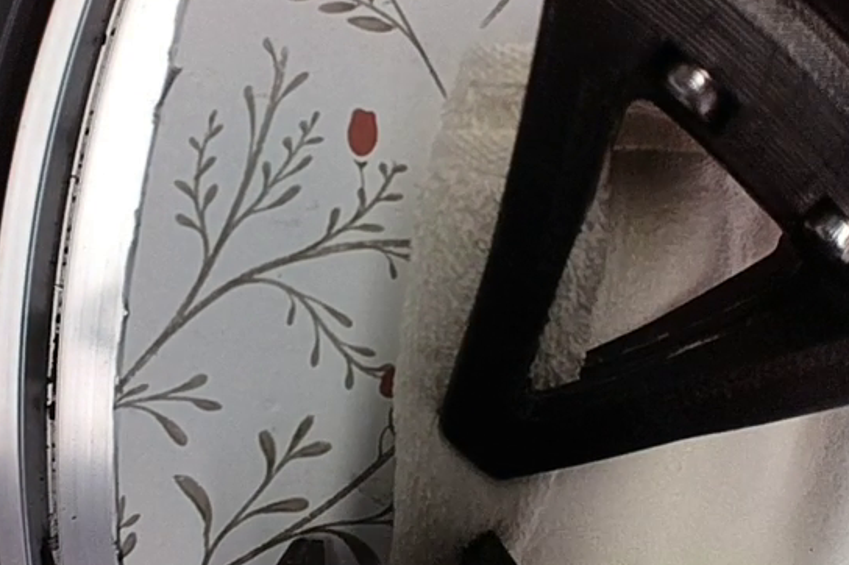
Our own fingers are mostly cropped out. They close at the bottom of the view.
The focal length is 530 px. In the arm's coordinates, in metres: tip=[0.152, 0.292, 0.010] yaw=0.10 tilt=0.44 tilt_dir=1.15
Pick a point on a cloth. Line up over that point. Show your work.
Cloth: pixel (659, 547)
Going straight down, the gripper lands at: (393, 556)
Offset right in the picture ≈ 0.067 m
Offset up in the picture ≈ -0.015 m
Picture right, in the arm's axes = (cos(yaw), sin(yaw)) = (cos(0.10), sin(0.10)) = (0.995, 0.100)
Picture up, in the arm's axes = (-sin(yaw), cos(yaw)) = (-0.100, 0.995)
Move = offset right · picture right + offset up · picture up = 0.067 · (0.995, 0.100) + (-0.015) · (-0.100, 0.995) = (0.068, -0.008) m
Goal = tip + move = (0.152, 0.292) + (0.068, -0.008) = (0.220, 0.284) m
Length of the move = √(0.068² + (-0.008)²) = 0.068 m
Lined up to begin with (within 0.02 m)? 0.068 ≥ 0.02, so no
